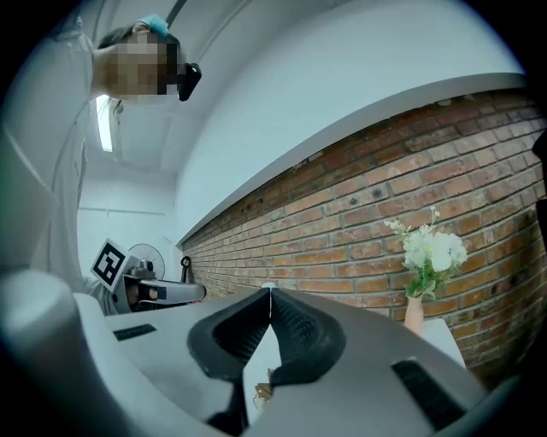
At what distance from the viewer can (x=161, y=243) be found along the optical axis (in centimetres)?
208.9

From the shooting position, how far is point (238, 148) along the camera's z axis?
67.4cm

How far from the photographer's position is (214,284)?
1145mm

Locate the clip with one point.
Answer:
(262, 390)

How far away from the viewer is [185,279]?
1.679 metres

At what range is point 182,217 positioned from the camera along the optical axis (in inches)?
65.29

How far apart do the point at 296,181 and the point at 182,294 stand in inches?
22.48

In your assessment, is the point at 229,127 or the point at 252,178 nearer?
the point at 252,178

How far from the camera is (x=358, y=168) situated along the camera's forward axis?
1.294 ft

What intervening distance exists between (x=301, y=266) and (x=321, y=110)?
0.606m

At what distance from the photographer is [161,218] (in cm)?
218.9

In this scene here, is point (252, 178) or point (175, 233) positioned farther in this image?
point (175, 233)

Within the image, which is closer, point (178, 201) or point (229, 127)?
point (229, 127)

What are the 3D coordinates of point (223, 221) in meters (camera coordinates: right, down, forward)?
(-0.412, -0.015, 1.034)

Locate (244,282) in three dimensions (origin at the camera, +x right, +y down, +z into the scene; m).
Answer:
(-0.194, 0.391, 0.806)

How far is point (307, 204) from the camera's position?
1.753 feet

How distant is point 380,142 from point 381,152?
3.8 cm

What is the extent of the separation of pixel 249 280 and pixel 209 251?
68.0 cm
